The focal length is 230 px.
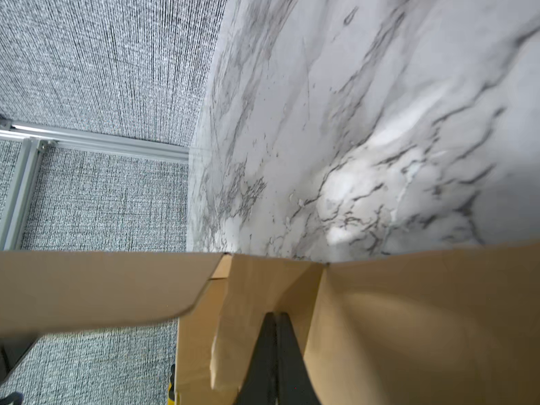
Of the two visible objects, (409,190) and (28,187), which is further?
(28,187)

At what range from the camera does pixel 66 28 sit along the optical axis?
1.397ft

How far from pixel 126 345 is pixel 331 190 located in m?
0.721

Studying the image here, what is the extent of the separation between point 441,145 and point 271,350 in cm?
7.9

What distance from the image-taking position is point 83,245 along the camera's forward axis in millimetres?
636

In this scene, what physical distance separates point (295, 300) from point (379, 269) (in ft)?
0.133

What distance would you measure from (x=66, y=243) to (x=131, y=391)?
38.4 cm

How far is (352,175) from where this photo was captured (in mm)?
100

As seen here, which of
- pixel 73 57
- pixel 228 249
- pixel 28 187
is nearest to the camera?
pixel 228 249

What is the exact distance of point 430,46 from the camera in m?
0.071

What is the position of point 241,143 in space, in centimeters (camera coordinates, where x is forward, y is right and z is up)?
(24.9, -3.1, 6.0)

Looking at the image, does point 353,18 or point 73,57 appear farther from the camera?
point 73,57

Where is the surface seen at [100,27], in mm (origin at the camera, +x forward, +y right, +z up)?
(428, -313, 304)

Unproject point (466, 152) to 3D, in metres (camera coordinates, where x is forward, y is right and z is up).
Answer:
(0.061, 0.054, 0.013)

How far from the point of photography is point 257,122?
0.678ft

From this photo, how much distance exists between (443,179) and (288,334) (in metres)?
0.068

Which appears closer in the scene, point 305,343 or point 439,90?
point 439,90

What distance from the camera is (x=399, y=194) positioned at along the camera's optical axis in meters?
0.079

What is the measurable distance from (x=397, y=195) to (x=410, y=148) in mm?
16

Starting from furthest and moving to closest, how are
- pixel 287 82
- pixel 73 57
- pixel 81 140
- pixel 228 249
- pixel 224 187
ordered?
pixel 81 140, pixel 73 57, pixel 224 187, pixel 228 249, pixel 287 82

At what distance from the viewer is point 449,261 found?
63 mm

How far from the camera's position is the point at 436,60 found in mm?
69

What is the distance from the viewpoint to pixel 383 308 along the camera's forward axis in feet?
0.271
